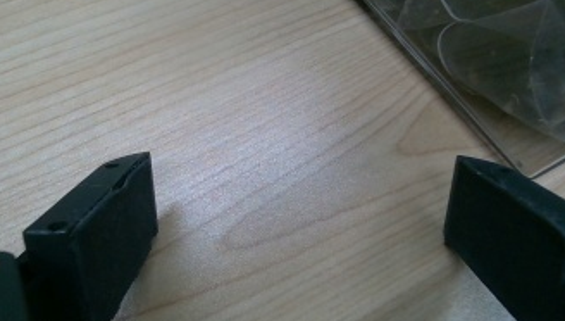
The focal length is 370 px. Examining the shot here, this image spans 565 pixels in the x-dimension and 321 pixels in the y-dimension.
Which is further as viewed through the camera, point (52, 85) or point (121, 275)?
point (52, 85)

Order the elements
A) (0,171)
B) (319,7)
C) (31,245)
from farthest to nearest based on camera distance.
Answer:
(319,7) > (0,171) > (31,245)

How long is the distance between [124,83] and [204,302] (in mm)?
90

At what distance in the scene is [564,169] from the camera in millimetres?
153

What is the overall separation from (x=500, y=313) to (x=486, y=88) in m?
0.084

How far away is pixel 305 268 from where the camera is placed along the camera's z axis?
12.7 cm

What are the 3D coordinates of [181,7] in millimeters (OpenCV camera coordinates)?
(-46, -70, 166)

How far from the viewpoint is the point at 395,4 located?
0.549 ft

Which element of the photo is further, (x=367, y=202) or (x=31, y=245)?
(x=367, y=202)

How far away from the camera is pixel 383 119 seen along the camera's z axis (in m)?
0.154

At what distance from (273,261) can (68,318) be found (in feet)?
0.231

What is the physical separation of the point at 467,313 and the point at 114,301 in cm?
11.1

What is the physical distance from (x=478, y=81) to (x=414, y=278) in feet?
0.274

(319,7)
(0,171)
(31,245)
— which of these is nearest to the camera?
(31,245)

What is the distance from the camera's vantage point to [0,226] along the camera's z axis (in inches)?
4.75

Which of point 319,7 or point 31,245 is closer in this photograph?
point 31,245

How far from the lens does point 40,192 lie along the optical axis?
0.415 ft

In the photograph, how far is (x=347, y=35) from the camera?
170 millimetres

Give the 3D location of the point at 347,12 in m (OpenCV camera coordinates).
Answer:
(0.030, -0.070, 0.176)

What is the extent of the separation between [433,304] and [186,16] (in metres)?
0.151

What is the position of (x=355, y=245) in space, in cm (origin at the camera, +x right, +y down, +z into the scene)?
(2.5, 3.0, 13.2)

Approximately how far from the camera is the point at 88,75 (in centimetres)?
14.7

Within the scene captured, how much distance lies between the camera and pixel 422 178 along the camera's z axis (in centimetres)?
14.6
